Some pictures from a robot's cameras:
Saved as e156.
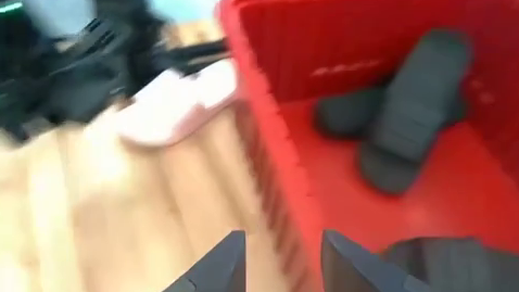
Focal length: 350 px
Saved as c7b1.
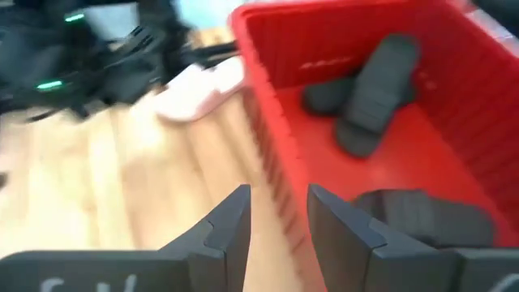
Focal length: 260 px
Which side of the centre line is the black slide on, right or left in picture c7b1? Right
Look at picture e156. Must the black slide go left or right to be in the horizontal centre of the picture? Left
